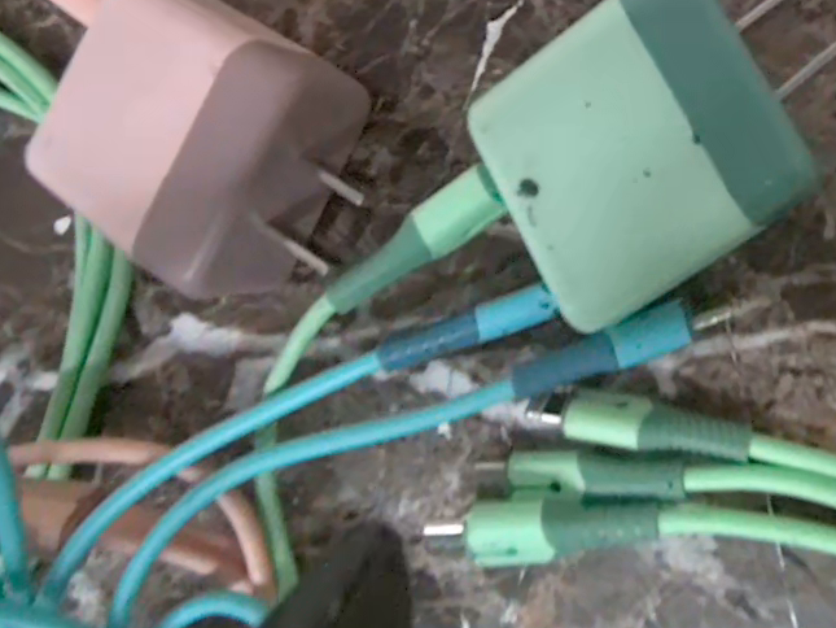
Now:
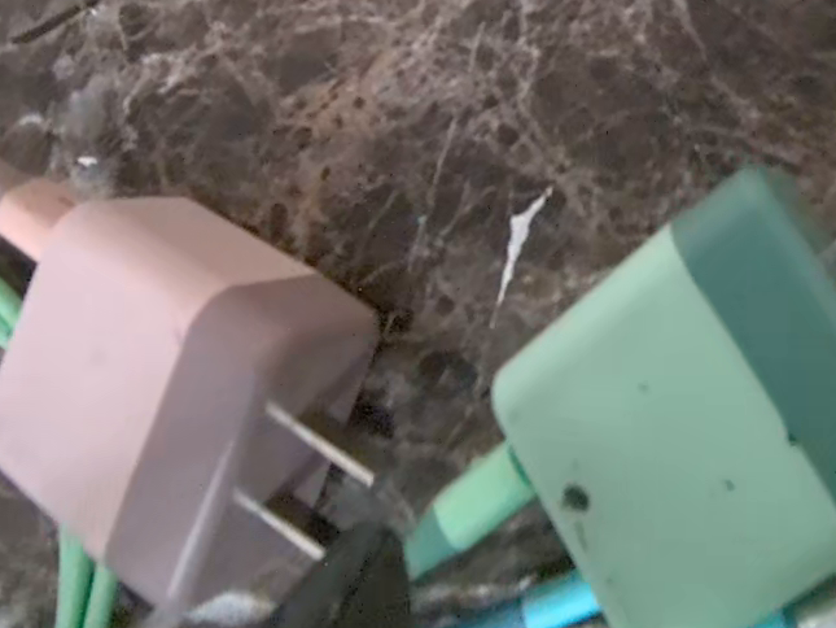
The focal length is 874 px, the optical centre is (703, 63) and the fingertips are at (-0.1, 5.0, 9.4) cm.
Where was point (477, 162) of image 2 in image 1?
out of view
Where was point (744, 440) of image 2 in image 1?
[661, 140]
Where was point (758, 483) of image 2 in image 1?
[669, 172]
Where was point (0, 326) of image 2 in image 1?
[37, 99]
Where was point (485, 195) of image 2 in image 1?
[467, 4]
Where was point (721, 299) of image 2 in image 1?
[651, 39]
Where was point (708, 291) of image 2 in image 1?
[642, 33]
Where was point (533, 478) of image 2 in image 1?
[496, 180]
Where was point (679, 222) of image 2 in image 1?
out of view
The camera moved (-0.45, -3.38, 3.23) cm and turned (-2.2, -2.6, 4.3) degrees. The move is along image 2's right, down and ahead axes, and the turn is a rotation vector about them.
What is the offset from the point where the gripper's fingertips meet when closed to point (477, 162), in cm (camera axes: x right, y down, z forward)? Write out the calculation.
In image 1: out of view, so can't triangulate
Estimated depth ≈ 14.1 cm
Right of the camera = (x − centre x) × depth ÷ focal length = (477 − 703) × 14.1 ÷ 874 = -3.6 cm
Down from the camera = (y − centre y) × depth ÷ focal length = (162 − 63) × 14.1 ÷ 874 = 1.6 cm
Offset = (right, down, depth) − fingertips = (-3.6, 1.6, 14.1) − (-0.1, 5.0, 9.4) = (-3.5, -3.4, 4.7) cm
Between the fingers? no
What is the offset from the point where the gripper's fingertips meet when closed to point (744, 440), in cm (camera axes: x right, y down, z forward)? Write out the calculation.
In image 1: (661, 140)
Lens distortion: small
Without the rotation = (661, 140) rotated by (2.2, 2.6, -4.3) degrees = (705, 108)
Shift in y = 108 − 440 = -332 px
Pixels from centre = 108 − 63 = 45 px
Depth = (focal length × move down − pixels from centre × move ahead) ÷ shift = (874 × (-3.38) − 45 × 3.23) ÷ (-332) = (-2954.12 − 145.35) ÷ (-332) = -3099.47 ÷ (-332) = 9.3 cm
Right of the camera ≈ 0.4 cm
Down from the camera ≈ 3.8 cm
Offset = (right, down, depth) − fingertips = (0.4, 3.8, 9.3) − (-0.1, 5.0, 9.4) = (0.5, -1.2, -0.1) cm
Between the fingers? maybe
